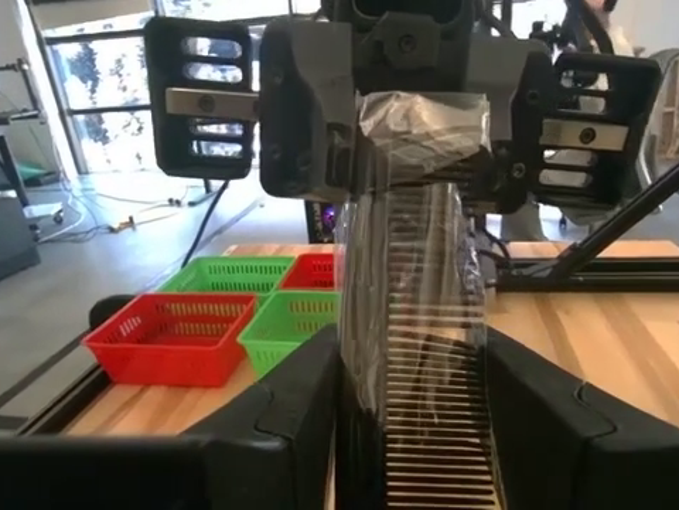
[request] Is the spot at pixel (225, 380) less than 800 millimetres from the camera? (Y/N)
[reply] Y
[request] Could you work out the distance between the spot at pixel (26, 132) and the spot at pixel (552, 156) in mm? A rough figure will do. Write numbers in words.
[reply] five thousand four hundred four millimetres
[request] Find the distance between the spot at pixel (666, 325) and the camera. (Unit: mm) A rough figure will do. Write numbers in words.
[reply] four hundred eighty-nine millimetres
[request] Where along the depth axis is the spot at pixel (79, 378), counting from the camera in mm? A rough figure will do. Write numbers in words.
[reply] four hundred eighty-four millimetres
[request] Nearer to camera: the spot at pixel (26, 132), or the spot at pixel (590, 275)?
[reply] the spot at pixel (590, 275)
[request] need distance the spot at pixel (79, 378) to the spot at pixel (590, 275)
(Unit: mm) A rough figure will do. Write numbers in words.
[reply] six hundred fourteen millimetres
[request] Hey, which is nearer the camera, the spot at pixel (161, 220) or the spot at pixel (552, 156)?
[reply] the spot at pixel (552, 156)
